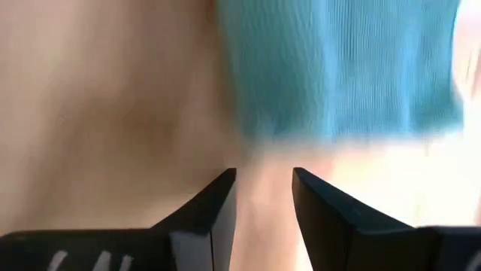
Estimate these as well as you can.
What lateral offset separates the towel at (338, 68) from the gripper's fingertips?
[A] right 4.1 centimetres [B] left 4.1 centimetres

A

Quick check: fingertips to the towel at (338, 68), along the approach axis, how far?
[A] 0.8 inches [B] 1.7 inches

B

